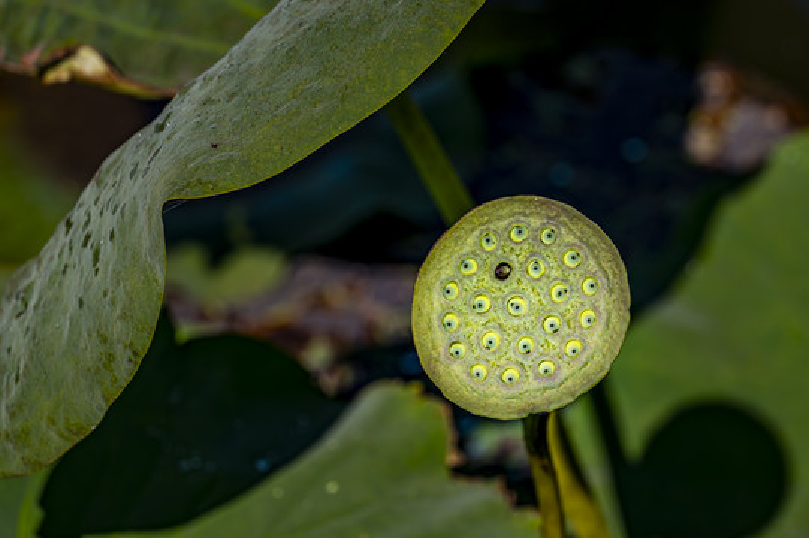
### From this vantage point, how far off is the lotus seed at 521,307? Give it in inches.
Roughly 20.6 inches.

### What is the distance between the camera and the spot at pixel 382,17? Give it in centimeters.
Around 53.5 centimeters.

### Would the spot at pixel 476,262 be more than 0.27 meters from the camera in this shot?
yes

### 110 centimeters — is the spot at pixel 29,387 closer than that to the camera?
yes

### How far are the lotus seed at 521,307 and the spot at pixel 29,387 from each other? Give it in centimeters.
About 23.4 centimeters, straight-line.

